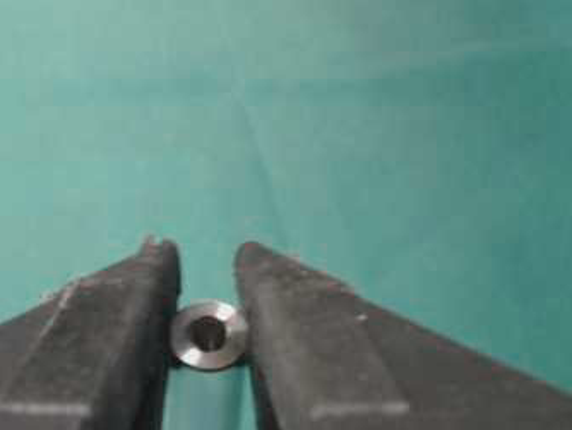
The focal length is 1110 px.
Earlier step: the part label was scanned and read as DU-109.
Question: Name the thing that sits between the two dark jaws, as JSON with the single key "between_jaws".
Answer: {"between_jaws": "small shiny metal ring"}

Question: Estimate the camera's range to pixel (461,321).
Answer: About 342 millimeters.

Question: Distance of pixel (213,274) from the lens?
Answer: About 342 millimeters.

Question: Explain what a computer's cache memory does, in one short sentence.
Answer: Cache memory keeps frequently used data close to the processor so it can be reached faster.

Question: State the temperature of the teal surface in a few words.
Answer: Can't tell from the photo.

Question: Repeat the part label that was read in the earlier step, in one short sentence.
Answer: The part label was read as DU-109.

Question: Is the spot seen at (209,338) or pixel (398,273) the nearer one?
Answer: The spot seen at (209,338).

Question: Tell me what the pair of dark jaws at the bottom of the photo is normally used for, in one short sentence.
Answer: They are normally used to grip and hold objects.

